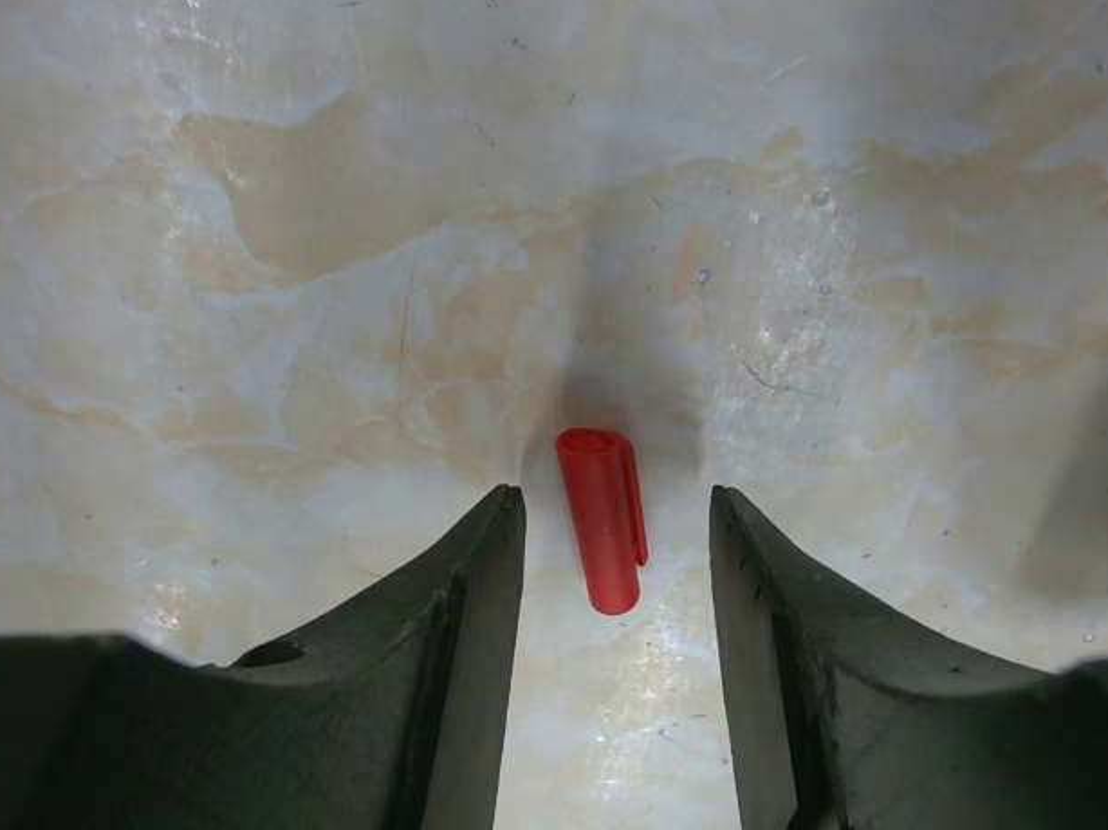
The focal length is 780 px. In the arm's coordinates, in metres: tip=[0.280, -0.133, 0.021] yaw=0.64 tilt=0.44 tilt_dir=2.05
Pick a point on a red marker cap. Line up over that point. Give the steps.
Red marker cap: pixel (598, 464)
Where the gripper would land: (613, 495)
Offset right in the image ≈ -0.003 m
Offset up in the image ≈ 0.007 m
Image right, in the arm's axes = (cos(yaw), sin(yaw)) = (cos(0.64), sin(0.64)) = (0.802, 0.597)
Image up, in the arm's axes = (-sin(yaw), cos(yaw)) = (-0.597, 0.802)
Move = offset right * image right + offset up * image up = -0.003 * (0.802, 0.597) + 0.007 * (-0.597, 0.802) = (-0.007, 0.004) m
Target = tip + move = (0.280, -0.133) + (-0.007, 0.004) = (0.273, -0.129) m
Length of the move = sqrt((-0.007)^2 + 0.004^2) = 0.008 m
Lined up already (within 0.02 m)? 0.008 < 0.02, so yes
